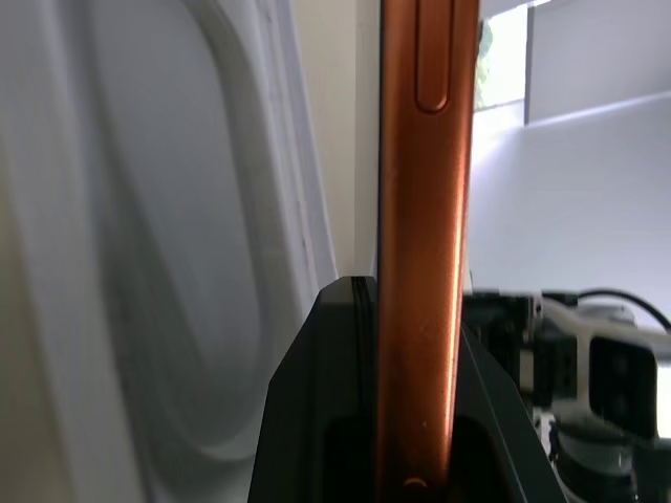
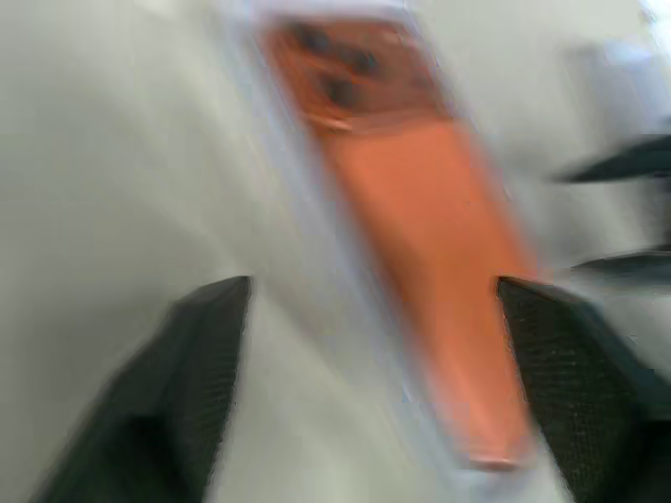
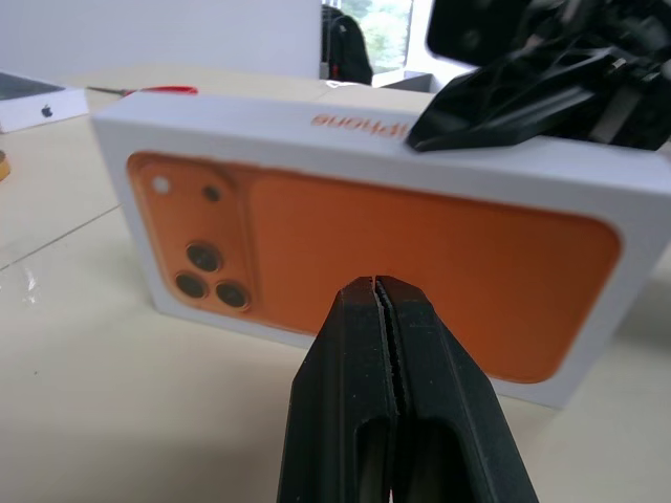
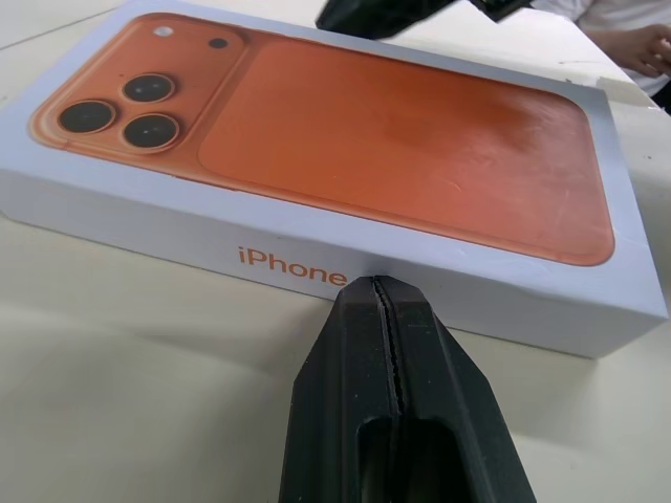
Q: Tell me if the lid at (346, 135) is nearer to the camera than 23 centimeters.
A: yes
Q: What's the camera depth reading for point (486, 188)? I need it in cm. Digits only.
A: 10.6
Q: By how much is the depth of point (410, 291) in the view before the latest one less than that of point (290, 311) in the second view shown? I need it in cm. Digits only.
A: 4.8
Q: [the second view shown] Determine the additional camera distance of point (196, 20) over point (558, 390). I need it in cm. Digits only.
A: 6.8
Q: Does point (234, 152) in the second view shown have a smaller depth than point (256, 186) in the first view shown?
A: yes
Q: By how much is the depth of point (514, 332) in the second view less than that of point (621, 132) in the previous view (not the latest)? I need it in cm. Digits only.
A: 4.0
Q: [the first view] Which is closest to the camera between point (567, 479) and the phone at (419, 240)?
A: phone at (419, 240)
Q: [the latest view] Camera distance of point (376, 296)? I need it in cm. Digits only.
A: 8.4
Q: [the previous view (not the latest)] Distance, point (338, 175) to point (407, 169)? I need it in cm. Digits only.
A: 2.1
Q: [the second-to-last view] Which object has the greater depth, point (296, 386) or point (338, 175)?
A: point (338, 175)
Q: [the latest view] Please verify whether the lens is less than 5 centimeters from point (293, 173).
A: no
